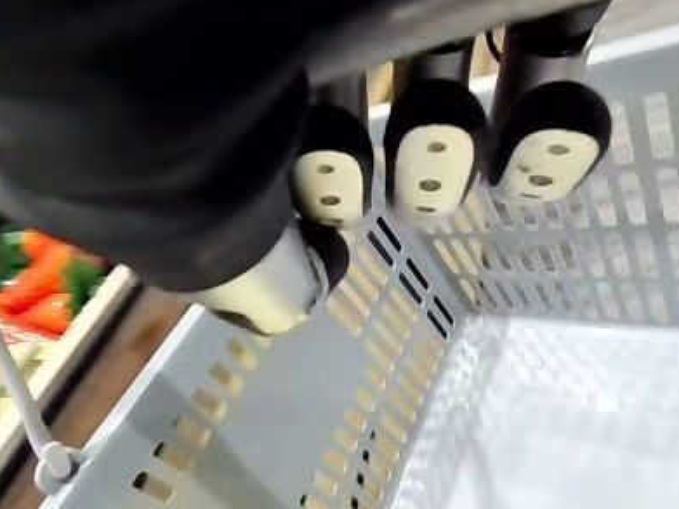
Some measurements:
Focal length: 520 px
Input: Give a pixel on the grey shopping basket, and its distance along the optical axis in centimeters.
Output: (x=308, y=497), 28.9 cm
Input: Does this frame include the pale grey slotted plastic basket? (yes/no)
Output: yes
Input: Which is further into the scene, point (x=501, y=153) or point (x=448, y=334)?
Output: point (x=448, y=334)
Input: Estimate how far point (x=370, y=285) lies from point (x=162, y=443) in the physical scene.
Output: 15.2 cm
